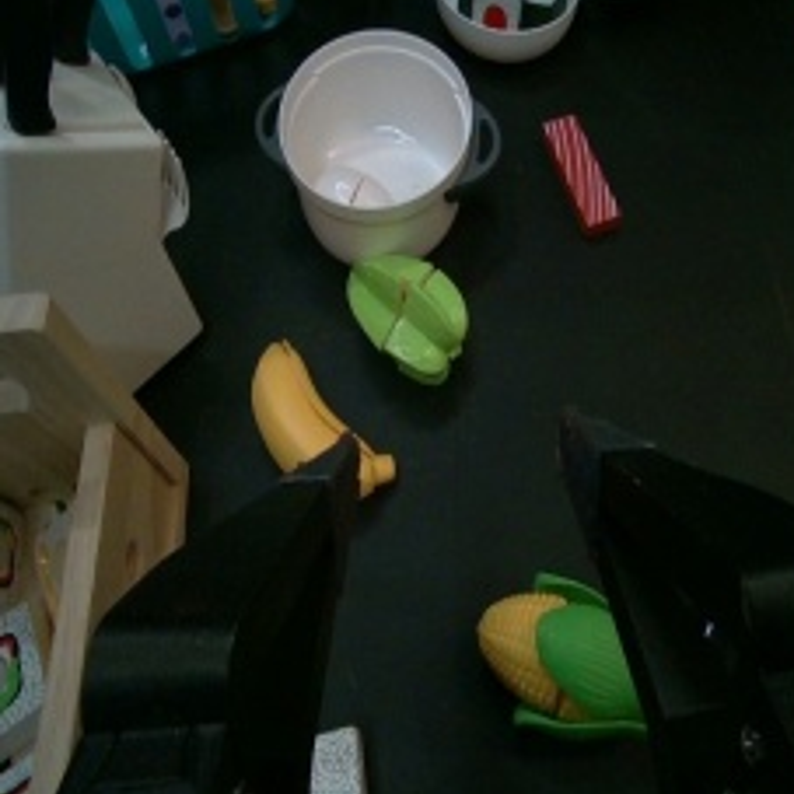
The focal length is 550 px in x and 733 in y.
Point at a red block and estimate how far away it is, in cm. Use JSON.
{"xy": [578, 173], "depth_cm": 39.2}
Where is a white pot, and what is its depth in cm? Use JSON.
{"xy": [376, 131], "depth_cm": 40.0}
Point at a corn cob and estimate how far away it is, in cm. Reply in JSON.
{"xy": [571, 655], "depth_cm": 23.8}
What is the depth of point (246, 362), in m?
0.340
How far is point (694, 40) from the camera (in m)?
0.462
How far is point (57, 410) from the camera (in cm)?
23.7
